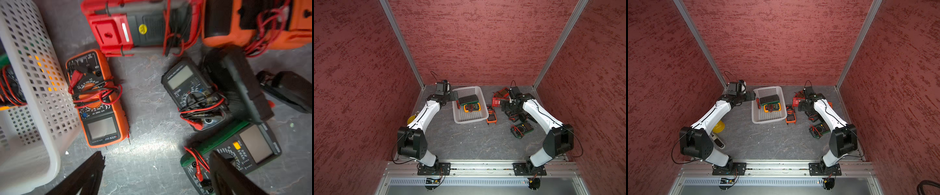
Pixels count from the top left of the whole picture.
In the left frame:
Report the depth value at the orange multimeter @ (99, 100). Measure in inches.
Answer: 7.8
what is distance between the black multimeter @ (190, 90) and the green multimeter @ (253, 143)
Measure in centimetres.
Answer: 14.6
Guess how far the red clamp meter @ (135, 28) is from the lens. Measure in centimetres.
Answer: 16.6
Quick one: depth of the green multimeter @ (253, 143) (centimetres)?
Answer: 19.6
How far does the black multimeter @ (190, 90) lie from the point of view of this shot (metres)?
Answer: 0.185
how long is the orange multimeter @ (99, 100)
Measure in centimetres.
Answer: 16.8
